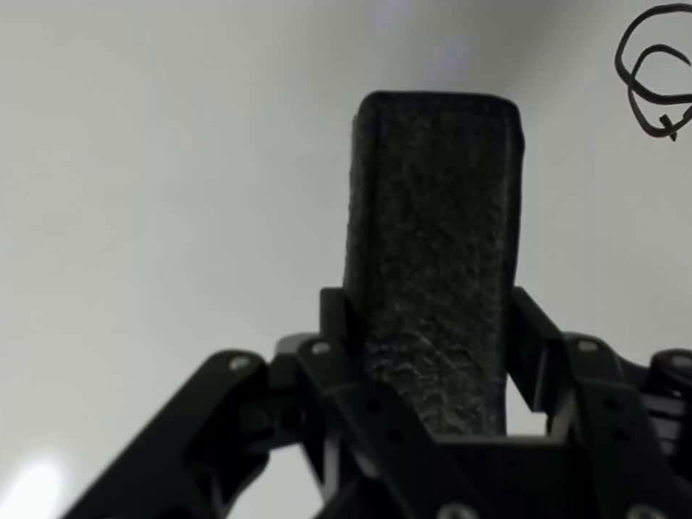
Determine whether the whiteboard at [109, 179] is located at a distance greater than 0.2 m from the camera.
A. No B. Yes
B. Yes
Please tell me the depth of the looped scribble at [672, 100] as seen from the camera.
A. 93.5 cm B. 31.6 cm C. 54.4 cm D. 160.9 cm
B. 31.6 cm
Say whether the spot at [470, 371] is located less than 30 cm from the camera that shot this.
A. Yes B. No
A. Yes
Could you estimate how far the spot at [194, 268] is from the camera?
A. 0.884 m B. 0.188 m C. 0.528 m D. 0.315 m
D. 0.315 m
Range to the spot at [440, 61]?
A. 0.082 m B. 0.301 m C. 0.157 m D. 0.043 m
B. 0.301 m
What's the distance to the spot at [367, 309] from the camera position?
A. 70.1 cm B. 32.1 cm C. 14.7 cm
C. 14.7 cm
